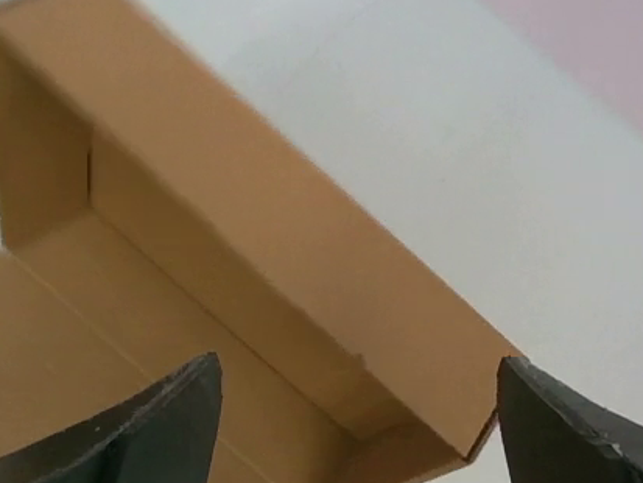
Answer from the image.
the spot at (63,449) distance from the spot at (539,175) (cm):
56
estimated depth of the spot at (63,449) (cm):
9
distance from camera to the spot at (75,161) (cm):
37
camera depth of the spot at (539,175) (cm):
58
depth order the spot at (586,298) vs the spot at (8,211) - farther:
spot at (586,298)
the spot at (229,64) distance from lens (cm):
52
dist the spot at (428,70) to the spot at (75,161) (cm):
35
